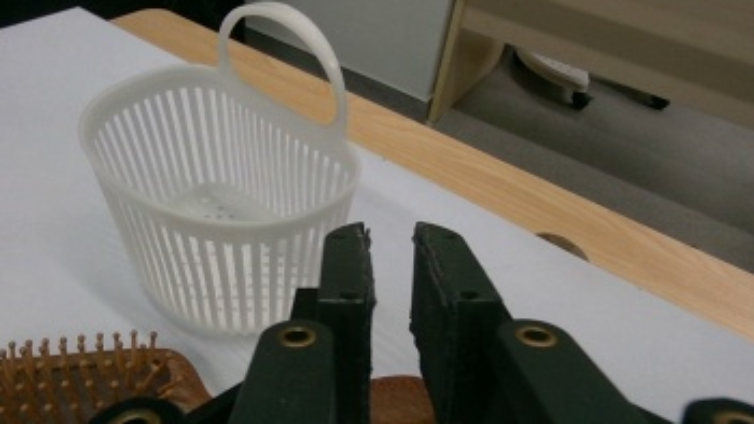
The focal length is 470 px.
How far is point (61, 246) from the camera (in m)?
0.286
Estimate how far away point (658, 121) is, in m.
1.660
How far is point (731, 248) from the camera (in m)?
1.237
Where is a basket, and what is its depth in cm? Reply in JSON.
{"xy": [229, 177], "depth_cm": 31.6}
